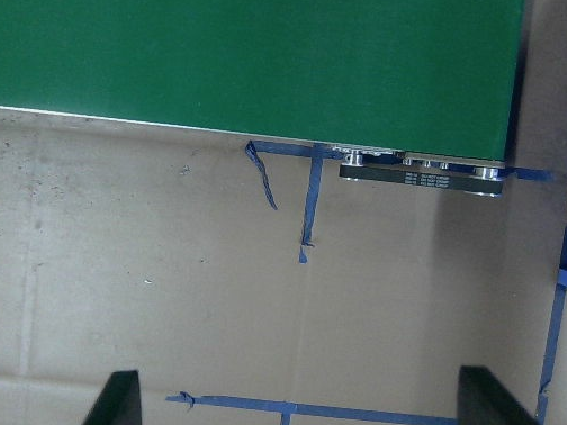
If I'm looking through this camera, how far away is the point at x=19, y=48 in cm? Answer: around 37.4cm
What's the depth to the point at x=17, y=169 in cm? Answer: around 45.2cm
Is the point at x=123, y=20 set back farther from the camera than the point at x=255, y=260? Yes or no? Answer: no
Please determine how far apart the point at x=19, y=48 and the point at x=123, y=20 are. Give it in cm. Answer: around 8.0cm
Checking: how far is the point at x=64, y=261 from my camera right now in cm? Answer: around 46.5cm
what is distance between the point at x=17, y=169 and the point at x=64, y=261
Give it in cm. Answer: around 9.2cm
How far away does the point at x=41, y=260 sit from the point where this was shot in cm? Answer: around 46.3cm
